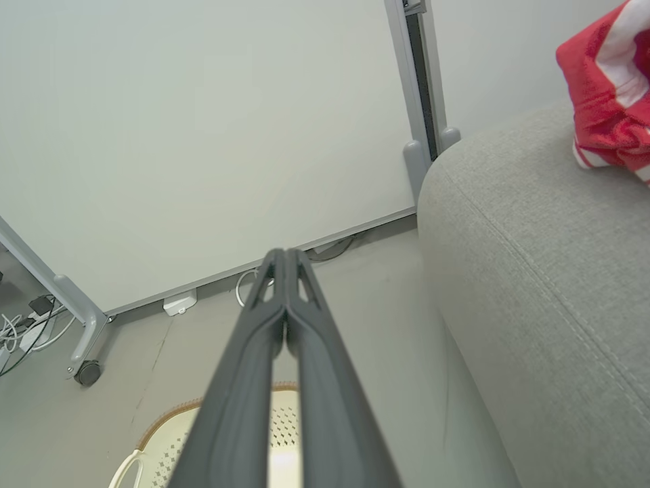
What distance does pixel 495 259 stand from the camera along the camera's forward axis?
305 millimetres

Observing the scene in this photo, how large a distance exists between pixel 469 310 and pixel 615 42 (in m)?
0.243

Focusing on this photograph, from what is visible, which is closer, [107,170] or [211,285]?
[107,170]

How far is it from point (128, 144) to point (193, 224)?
22.9cm

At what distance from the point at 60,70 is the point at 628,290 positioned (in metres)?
0.852

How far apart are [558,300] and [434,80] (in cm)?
56.6

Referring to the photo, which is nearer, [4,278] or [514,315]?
[514,315]

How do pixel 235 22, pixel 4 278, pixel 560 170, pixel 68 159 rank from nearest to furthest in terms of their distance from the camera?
1. pixel 560 170
2. pixel 235 22
3. pixel 68 159
4. pixel 4 278

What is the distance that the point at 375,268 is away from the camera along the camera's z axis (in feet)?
2.727

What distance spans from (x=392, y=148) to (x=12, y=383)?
1327mm

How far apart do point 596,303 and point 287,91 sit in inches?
23.42

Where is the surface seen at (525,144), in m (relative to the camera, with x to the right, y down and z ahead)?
(0.211, -0.105, 0.371)

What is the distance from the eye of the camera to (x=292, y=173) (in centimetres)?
74.6

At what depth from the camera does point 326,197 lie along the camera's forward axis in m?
0.791

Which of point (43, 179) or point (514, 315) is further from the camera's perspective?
point (43, 179)

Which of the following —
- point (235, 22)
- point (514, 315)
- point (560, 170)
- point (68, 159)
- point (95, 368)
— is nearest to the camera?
point (514, 315)

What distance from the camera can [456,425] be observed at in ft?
1.686

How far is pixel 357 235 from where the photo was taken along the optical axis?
952 millimetres

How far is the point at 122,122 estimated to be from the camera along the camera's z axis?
634 mm

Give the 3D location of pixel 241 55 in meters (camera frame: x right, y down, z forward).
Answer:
(-0.157, -0.351, 0.599)

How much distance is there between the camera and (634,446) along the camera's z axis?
0.589ft

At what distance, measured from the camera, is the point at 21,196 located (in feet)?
2.258

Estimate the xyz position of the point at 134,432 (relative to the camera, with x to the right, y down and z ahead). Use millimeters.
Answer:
(-407, 405, 657)
